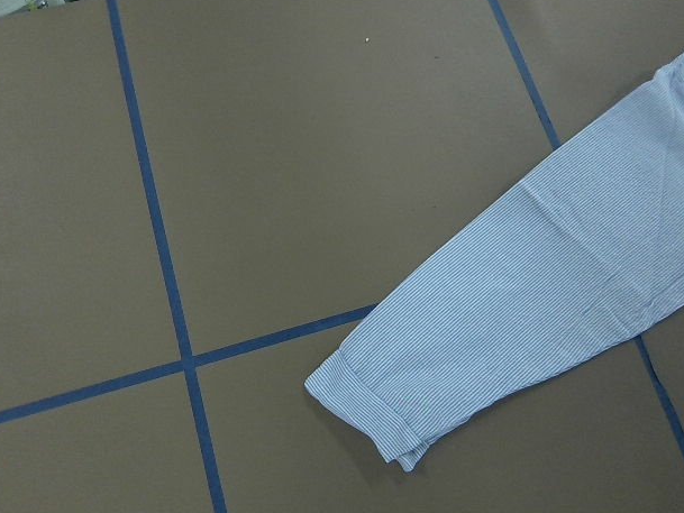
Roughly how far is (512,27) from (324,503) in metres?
0.514

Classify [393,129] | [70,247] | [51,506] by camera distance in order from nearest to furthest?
1. [51,506]
2. [70,247]
3. [393,129]

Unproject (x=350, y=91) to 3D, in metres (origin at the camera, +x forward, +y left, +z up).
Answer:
(0.535, -0.009, 0.169)

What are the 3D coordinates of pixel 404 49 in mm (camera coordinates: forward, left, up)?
(551, -66, 218)

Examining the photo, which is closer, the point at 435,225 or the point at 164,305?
the point at 164,305

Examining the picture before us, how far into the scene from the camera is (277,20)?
0.552 m

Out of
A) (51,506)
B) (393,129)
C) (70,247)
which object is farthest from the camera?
(393,129)

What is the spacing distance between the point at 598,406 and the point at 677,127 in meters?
0.304

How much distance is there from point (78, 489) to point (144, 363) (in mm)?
112

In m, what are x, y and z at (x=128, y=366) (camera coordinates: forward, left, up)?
(0.455, 0.185, -0.096)

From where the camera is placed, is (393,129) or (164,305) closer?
(164,305)

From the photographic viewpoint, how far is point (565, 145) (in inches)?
20.87

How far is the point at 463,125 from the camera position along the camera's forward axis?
53.2 cm

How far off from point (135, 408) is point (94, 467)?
0.182 ft

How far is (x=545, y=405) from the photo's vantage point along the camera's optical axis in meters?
0.465

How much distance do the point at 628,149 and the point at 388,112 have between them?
250 millimetres

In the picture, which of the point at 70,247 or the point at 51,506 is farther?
the point at 70,247

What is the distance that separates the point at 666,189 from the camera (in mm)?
525

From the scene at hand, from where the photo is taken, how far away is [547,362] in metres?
0.472

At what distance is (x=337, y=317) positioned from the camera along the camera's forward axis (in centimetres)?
47.6

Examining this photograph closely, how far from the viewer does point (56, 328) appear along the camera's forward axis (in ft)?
1.508

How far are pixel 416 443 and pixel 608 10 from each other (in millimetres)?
512

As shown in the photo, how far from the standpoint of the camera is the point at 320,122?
524 millimetres
